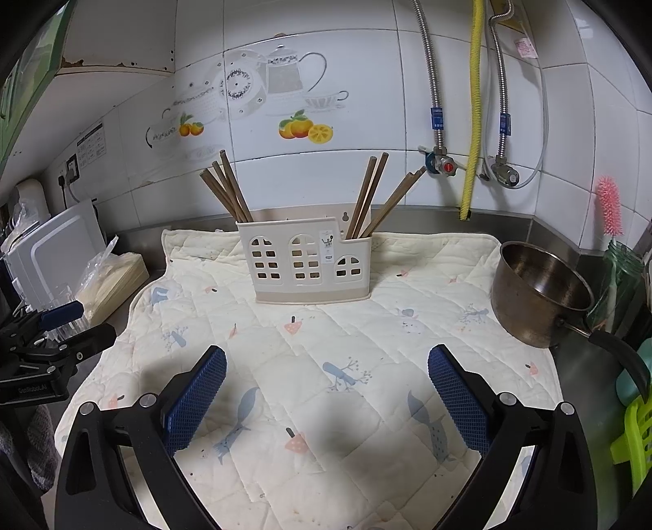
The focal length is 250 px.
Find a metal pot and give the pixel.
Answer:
[541,293]

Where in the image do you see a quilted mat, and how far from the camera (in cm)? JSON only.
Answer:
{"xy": [309, 366], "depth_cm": 29.5}

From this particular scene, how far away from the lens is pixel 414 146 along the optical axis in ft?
1.290

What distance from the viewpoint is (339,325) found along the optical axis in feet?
1.166

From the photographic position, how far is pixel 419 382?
0.258 meters

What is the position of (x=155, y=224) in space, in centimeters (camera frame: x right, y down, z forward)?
(-43.3, -13.4, 52.5)

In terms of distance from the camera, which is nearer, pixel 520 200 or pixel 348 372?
pixel 348 372

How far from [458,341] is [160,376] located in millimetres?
417

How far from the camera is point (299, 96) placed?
364 millimetres

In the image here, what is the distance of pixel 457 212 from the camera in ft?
1.395

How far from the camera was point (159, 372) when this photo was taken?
281mm

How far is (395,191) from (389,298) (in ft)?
0.590

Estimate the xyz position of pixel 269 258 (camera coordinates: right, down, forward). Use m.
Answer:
(-0.083, -0.028, 0.364)

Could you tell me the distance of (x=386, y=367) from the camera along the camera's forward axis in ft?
0.931

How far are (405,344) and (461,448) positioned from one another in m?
0.159

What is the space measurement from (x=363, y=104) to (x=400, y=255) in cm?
29.1

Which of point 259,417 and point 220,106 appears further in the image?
point 220,106

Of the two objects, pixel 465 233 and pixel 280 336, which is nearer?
pixel 280 336

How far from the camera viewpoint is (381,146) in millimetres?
404

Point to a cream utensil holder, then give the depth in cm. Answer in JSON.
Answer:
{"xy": [306, 260], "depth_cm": 36.1}
